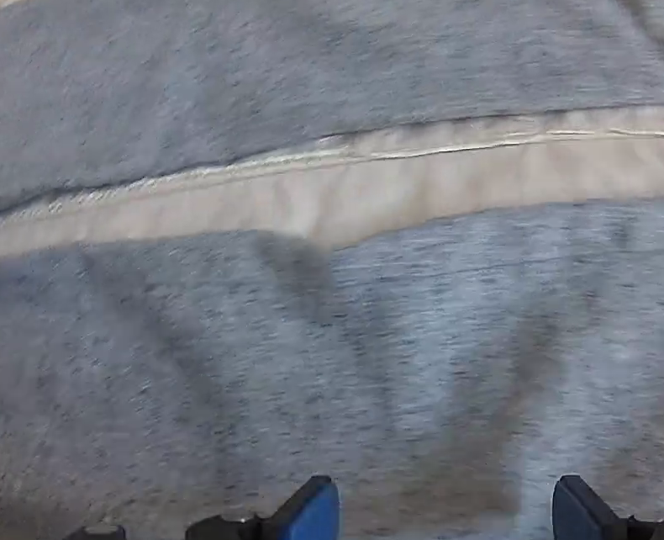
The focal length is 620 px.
How far away does the spot at pixel (x=281, y=105) sit from the point where this was shot, in centimetres? 25.2 cm
distance camera the spot at pixel (x=209, y=500)
Answer in centimetres. 16.9 cm
Find the depth of the spot at pixel (x=65, y=389). Answer in centimetres. 20.0 cm
What is the true 3D distance from the spot at pixel (x=334, y=167) to the spot at pixel (x=209, y=500), in centimetres? 12.4 cm
From the camera, how far is the spot at pixel (x=487, y=182), in centimetres? 21.2 cm
